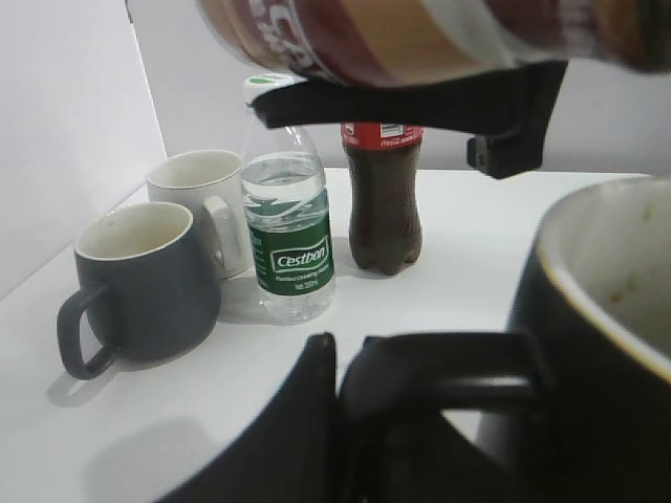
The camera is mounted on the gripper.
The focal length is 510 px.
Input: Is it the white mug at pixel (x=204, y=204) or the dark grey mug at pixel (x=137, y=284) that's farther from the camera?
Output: That's the white mug.
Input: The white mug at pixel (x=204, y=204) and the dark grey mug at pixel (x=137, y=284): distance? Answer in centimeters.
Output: 9.7 centimeters
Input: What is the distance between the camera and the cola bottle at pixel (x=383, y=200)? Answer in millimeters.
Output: The camera is 402 millimeters from the cola bottle at pixel (x=383, y=200).
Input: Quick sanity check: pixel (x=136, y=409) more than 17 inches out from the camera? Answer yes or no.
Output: no
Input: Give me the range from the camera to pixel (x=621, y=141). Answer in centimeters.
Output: 57.8 centimeters from the camera.
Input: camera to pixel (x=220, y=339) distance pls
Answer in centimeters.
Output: Pixel (x=220, y=339) sits about 37.6 centimeters away.
